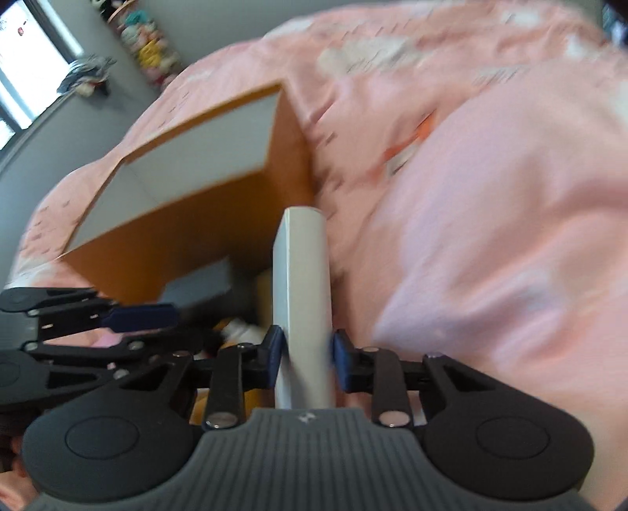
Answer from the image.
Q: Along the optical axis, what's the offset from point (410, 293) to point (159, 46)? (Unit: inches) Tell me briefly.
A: Looks like 52.9 inches.
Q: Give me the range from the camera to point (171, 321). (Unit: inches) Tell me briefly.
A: That's 7.9 inches.
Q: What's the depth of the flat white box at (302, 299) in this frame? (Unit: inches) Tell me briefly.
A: Its depth is about 5.6 inches.
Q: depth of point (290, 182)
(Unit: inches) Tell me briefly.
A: It's roughly 9.2 inches from the lens.
